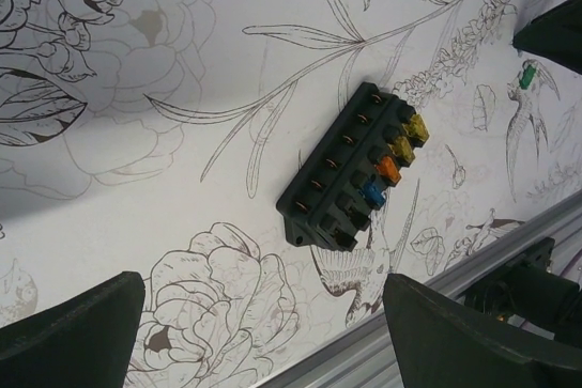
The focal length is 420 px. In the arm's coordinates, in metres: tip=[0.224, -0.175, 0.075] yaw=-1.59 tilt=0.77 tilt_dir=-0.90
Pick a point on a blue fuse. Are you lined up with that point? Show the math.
Blue fuse: at (370, 191)
Spot straight below the gripper: (164, 219)
Offset right in the image ≈ 0.108 m
Offset up in the image ≈ 0.002 m
Image right, in the arm's axes = (cos(yaw), sin(yaw)) = (cos(-1.59), sin(-1.59)) = (-0.019, -1.000)
Image up, in the arm's axes = (-sin(yaw), cos(yaw)) = (1.000, -0.019)
Move = offset right · image right + offset up · image up = 0.108 · (-0.019, -1.000) + 0.002 · (1.000, -0.019) = (0.000, -0.108) m
Goal = tip + move = (0.224, -0.175) + (0.000, -0.108) = (0.224, -0.283) m
Distance to move = √(0.000² + (-0.108)²) = 0.108 m
Lined up (within 0.02 m)? 0.108 ≥ 0.02, so no
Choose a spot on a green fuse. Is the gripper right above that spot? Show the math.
Green fuse: at (530, 71)
Spot straight below the gripper: (164, 219)
Offset right in the image ≈ 0.346 m
Offset up in the image ≈ 0.057 m
Image right, in the arm's axes = (cos(yaw), sin(yaw)) = (cos(-1.59), sin(-1.59)) = (-0.019, -1.000)
Image up, in the arm's axes = (-sin(yaw), cos(yaw)) = (1.000, -0.019)
Move = offset right · image right + offset up · image up = 0.346 · (-0.019, -1.000) + 0.057 · (1.000, -0.019) = (0.050, -0.347) m
Goal = tip + move = (0.224, -0.175) + (0.050, -0.347) = (0.274, -0.522) m
Distance to move = √(0.050² + (-0.347)²) = 0.351 m
Lined up (within 0.02 m)? 0.351 ≥ 0.02, so no
